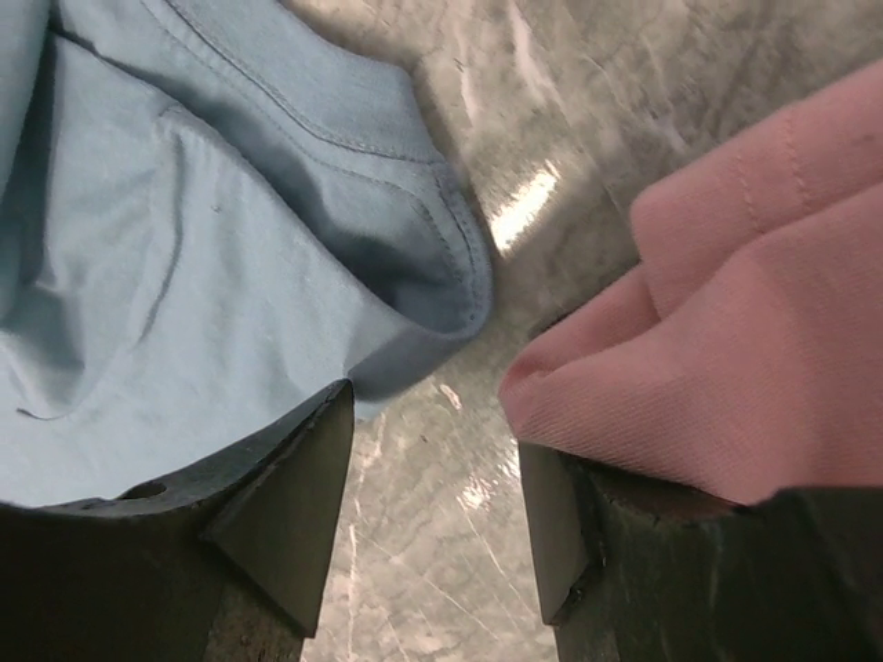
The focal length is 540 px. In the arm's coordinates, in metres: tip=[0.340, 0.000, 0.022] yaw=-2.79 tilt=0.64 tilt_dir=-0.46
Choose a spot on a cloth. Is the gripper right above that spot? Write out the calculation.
Cloth: at (722, 371)
Where the gripper would land: (455, 375)
Error right in the image ~ 0.067 m
Error up in the image ~ 0.040 m
Image right, in the arm's axes = (cos(yaw), sin(yaw)) = (cos(-2.79), sin(-2.79)) = (-0.939, -0.344)
Image up, in the arm's axes = (-sin(yaw), cos(yaw)) = (0.344, -0.939)
Move = error right * image right + error up * image up = 0.067 * (-0.939, -0.344) + 0.040 * (0.344, -0.939) = (-0.049, -0.061) m
Goal = tip + move = (0.340, 0.000) + (-0.049, -0.061) = (0.291, -0.061) m
Distance to move = sqrt((-0.049)**2 + (-0.061)**2) = 0.078 m
Lined up (within 0.02 m)? 0.078 >= 0.02, so no
